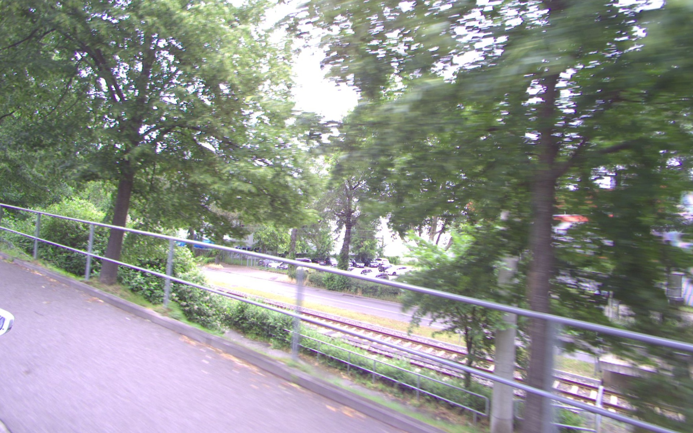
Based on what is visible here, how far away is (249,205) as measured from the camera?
21.2 feet

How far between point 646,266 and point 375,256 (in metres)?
68.6

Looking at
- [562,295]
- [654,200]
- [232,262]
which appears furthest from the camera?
[232,262]

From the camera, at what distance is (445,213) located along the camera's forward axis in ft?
14.0

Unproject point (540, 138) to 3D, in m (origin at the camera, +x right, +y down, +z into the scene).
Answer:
(1.59, -0.70, 2.94)

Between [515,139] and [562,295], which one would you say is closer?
[515,139]

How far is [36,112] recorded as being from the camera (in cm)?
752

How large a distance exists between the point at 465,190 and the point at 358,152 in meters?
1.79

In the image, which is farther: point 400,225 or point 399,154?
point 400,225

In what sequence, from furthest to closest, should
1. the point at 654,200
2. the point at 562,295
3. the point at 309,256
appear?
the point at 309,256, the point at 562,295, the point at 654,200

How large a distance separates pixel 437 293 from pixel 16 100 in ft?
26.2

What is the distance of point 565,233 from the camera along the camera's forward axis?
4136mm

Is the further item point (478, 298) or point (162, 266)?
point (162, 266)

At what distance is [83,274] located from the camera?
13.3 metres

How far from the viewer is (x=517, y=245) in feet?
11.5

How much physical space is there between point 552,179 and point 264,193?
5410mm

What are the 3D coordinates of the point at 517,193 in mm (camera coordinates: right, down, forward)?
(1844, -342, 3878)

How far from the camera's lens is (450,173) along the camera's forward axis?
3033 mm

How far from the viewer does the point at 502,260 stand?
371 centimetres

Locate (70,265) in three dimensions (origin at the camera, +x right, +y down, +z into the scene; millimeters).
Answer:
(-10418, 1419, 13376)

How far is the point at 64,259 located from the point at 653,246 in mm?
16584

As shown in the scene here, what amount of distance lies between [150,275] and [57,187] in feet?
13.8

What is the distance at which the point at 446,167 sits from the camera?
3.09 meters
